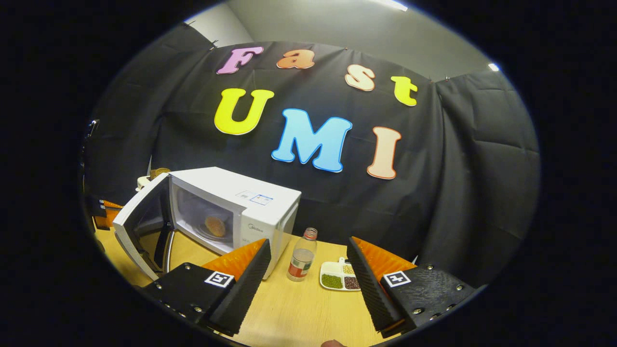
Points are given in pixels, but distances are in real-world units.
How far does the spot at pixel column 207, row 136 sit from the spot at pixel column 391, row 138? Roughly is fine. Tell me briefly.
Roughly 1012 millimetres in a straight line.
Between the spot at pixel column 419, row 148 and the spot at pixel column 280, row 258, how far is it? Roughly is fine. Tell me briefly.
The distance is about 837 millimetres.
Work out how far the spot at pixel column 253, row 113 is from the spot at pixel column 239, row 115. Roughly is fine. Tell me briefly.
roughly 86 millimetres
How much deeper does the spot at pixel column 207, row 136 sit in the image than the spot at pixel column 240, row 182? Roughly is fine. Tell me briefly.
It's 260 millimetres deeper.
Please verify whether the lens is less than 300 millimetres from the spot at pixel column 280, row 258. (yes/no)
No
